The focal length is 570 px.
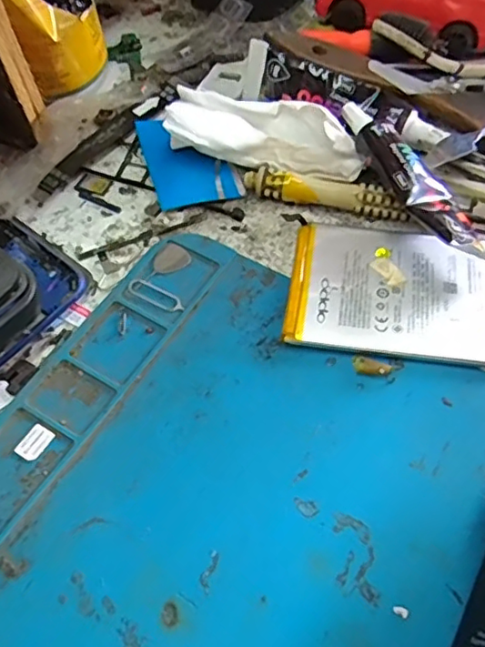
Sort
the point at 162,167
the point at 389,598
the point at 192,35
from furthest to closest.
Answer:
the point at 192,35, the point at 162,167, the point at 389,598

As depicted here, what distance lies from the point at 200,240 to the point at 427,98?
0.133 m

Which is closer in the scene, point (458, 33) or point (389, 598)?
point (389, 598)

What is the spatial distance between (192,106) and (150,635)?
8.72 inches

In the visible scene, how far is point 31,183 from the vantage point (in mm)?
274

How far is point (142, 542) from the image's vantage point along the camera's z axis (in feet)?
0.617

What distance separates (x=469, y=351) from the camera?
0.704 ft

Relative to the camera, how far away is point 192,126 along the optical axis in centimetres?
26.5

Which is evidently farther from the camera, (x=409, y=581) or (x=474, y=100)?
(x=474, y=100)

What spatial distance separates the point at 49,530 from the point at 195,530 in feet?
0.159

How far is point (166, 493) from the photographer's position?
0.645 feet

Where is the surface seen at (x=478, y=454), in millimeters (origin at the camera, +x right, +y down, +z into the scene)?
(84, 47, 197)

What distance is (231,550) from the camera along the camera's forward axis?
0.186 meters

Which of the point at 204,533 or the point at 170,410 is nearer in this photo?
the point at 204,533

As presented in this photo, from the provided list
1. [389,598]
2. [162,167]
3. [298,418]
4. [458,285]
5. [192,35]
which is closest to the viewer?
[389,598]

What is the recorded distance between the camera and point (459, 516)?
185mm

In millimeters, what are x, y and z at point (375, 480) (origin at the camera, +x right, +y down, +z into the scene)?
(46, 55, 194)

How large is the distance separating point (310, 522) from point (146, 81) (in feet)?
0.790

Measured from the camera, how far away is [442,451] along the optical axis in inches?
7.79

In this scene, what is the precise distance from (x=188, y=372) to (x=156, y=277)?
0.048 m

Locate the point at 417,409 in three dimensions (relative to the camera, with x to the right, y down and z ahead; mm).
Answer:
(65, 32, 207)

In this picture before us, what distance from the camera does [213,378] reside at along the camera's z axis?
218 mm

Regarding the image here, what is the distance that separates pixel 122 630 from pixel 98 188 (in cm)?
18.9
